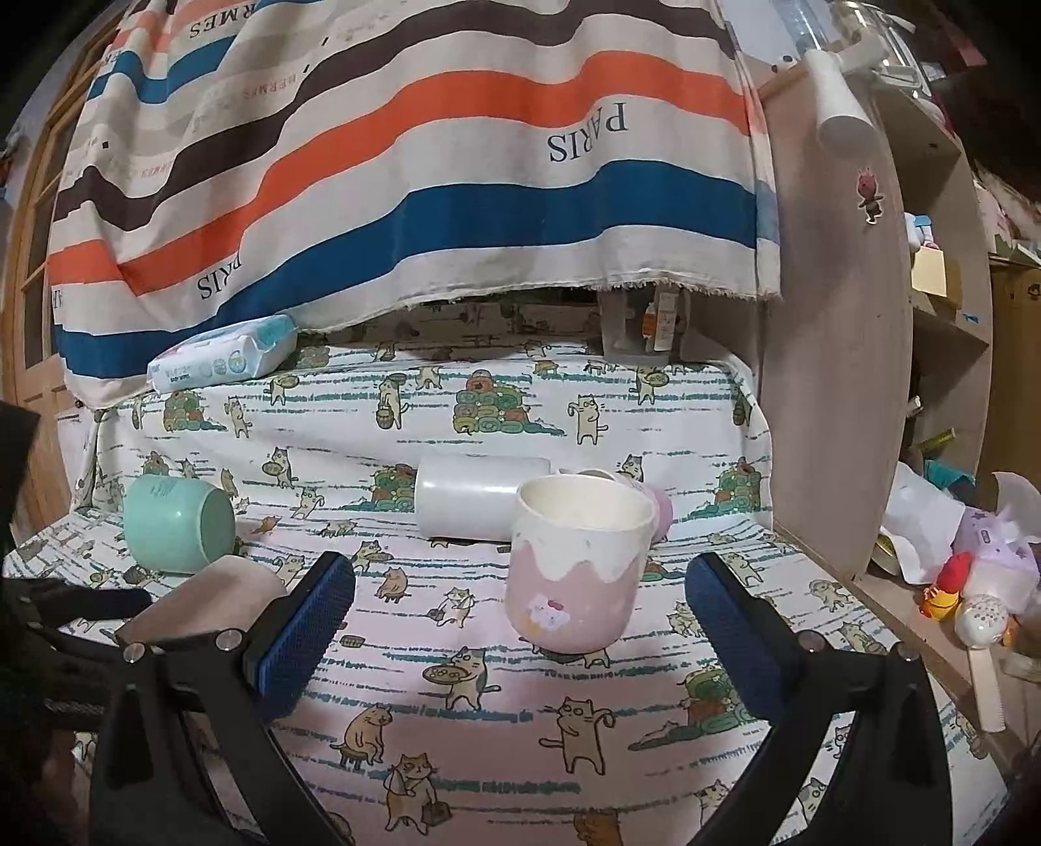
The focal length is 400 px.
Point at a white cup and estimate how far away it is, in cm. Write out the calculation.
Location: (464, 494)
Edges: (478, 539), (484, 456)
Span in the image = √((484 − 478)² + (539 − 456)²) = 83 px
Actual span ≈ 7.3 cm
Distance from the camera = focal length × actual span / span in the image = 400 × 7.3 / 83 = 35.2 cm
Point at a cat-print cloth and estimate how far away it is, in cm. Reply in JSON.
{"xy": [431, 723], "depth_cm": 16.5}
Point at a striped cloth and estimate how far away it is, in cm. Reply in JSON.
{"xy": [326, 163], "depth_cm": 33.7}
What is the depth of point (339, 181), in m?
0.345
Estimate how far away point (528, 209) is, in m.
0.356
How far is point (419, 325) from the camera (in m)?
0.523
